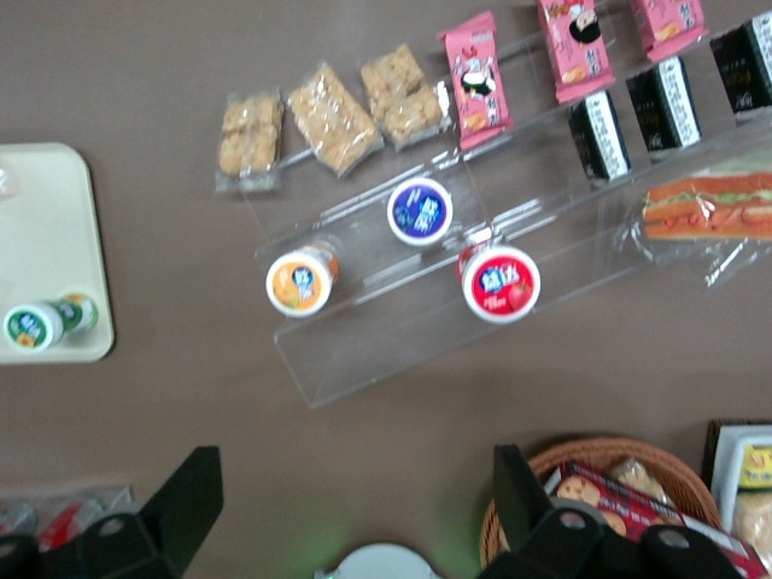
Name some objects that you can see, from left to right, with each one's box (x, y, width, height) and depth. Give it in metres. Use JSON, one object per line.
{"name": "white tray", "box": [0, 144, 113, 220], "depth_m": 0.570}
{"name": "green lidded candy bottle", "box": [4, 293, 94, 60], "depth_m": 0.503}
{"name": "wrapped beige snack bar", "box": [217, 92, 66, 100], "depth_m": 0.501}
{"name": "clear acrylic display rack", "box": [246, 2, 526, 406], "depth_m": 0.577}
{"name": "wrapped beige snack bar", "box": [288, 64, 96, 113], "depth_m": 0.497}
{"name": "wrapped beige snack bar", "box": [361, 45, 85, 105], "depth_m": 0.488}
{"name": "pink snack packet", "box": [438, 11, 75, 139], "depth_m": 0.468}
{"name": "brown wicker basket", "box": [480, 438, 240, 130], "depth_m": 0.559}
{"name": "pink snack packet", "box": [537, 0, 78, 104], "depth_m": 0.456}
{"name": "red cookie box", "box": [545, 461, 222, 118], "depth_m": 0.518}
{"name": "black snack package", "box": [567, 90, 63, 92], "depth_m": 0.392}
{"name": "wrapped beige snack bar", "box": [610, 457, 63, 48], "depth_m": 0.559}
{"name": "black snack package", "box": [626, 57, 75, 100], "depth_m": 0.388}
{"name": "white tray", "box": [710, 425, 62, 107], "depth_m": 0.566}

